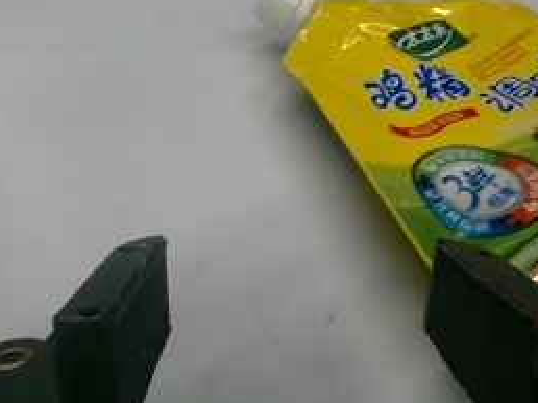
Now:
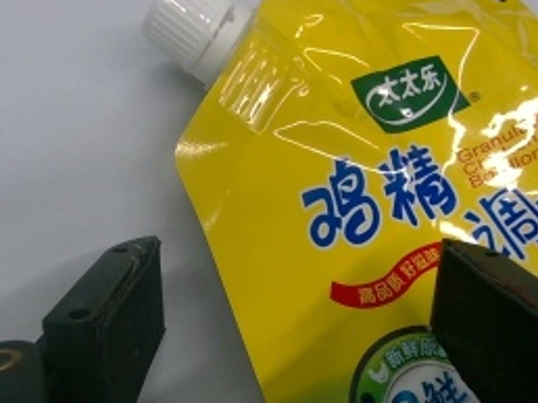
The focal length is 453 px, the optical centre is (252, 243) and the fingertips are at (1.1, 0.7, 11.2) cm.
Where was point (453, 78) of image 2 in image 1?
[456, 28]
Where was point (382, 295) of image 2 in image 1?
[425, 132]
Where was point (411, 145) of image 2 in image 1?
[433, 65]
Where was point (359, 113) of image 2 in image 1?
[395, 50]
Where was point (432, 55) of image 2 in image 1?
[439, 19]
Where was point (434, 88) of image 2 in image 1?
[444, 35]
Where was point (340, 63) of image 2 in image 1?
[377, 26]
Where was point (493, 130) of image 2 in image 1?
[490, 50]
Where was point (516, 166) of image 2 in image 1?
[509, 64]
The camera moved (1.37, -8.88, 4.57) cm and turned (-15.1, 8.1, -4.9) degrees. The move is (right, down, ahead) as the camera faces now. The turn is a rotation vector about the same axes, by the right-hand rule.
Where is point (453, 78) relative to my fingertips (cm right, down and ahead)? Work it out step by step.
Match in image 1: (456, 28)
Lens distortion: small
Without the rotation = (456, 28) rotated by (15.1, -8.1, 4.9) degrees = (435, -104)
Parallax in y = -104 - 78 = -182 px
Pixels from centre = -104 - 243 = -347 px
Depth = (focal length * move down - pixels from centre * move ahead) / parallax = (453 * (-8.88) - (-347) * 4.57) / (-182) = (-4022.64 - (-1585.79)) / (-182) = -2436.85 / (-182) = 13.4 cm
Right of the camera = (x - centre x) * depth / focal length = (453 - 252) * 13.4 / 453 = 5.9 cm
Down from the camera = (y - centre y) * depth / focal length = (78 - 243) * 13.4 / 453 = -4.9 cm
From the fingertips = (right, down, depth) - fingertips = (5.9, -4.9, 13.4) - (1.1, 0.7, 11.2) = (4.8, -5.6, 2.2) cm
Between the fingers? no
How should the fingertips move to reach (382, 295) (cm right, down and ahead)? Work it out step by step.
Match in image 1: (425, 132)
Lens distortion: small
Without the rotation = (425, 132) rotated by (15.1, -8.1, 4.9) degrees = (382, 16)
Parallax in y = 16 - 295 = -279 px
Pixels from centre = 16 - 243 = -227 px
Depth = (focal length * move down - pixels from centre * move ahead) / parallax = (453 * (-8.88) - (-227) * 4.57) / (-279) = (-4022.64 - (-1037.39)) / (-279) = -2985.25 / (-279) = 10.7 cm
Right of the camera = (x - centre x) * depth / focal length = (382 - 252) * 10.7 / 453 = 3.1 cm
Down from the camera = (y - centre y) * depth / focal length = (295 - 243) * 10.7 / 453 = 1.2 cm
From the fingertips = (right, down, depth) - fingertips = (3.1, 1.2, 10.7) - (1.1, 0.7, 11.2) = (2.0, 0.5, -0.5) cm
Between the fingers? maybe
